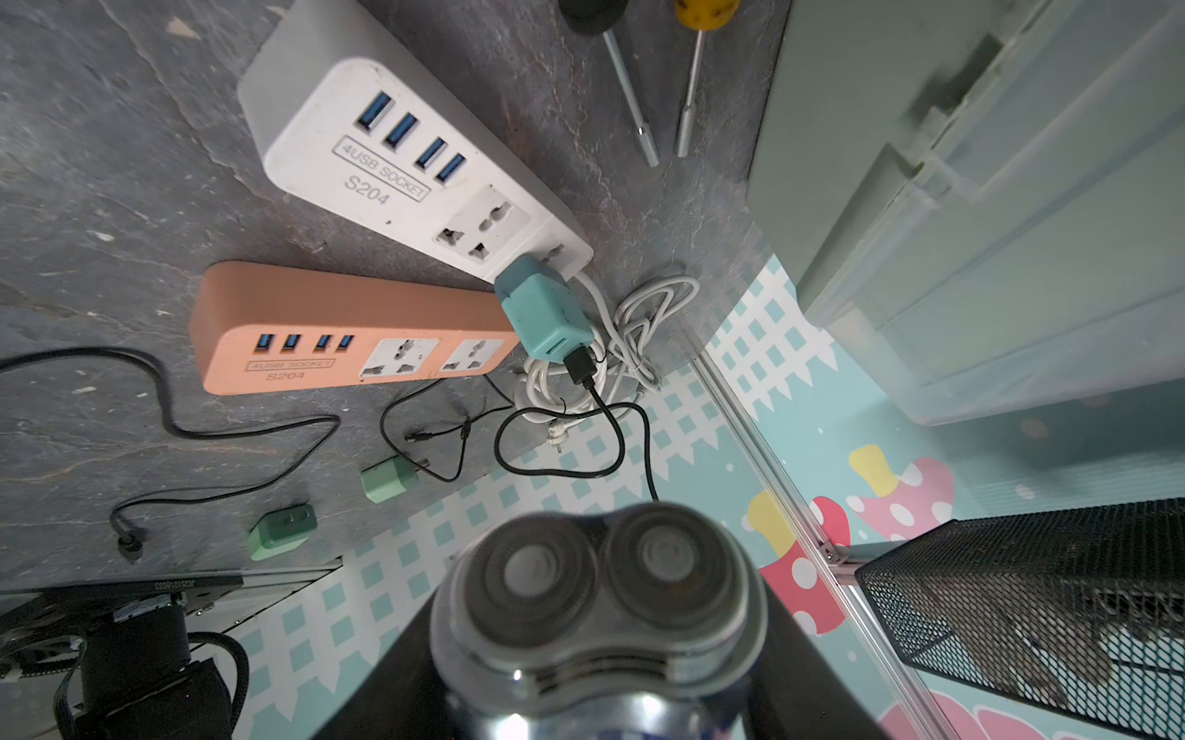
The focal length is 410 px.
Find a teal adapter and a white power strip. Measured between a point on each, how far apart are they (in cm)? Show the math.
Teal adapter: pixel (540, 306), depth ≈ 20.1 cm
White power strip: pixel (372, 145), depth ≈ 12.8 cm
Difference in the image plane ≈ 5.7 cm
Depth difference = 20.1 − 12.8 = 7.3 cm
Straight-line distance = √(difference in the image plane² + depth difference²) = √(5.7² + 7.3²) = 9.3 cm
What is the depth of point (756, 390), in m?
0.767
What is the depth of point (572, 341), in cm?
21.2
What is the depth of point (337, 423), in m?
0.310
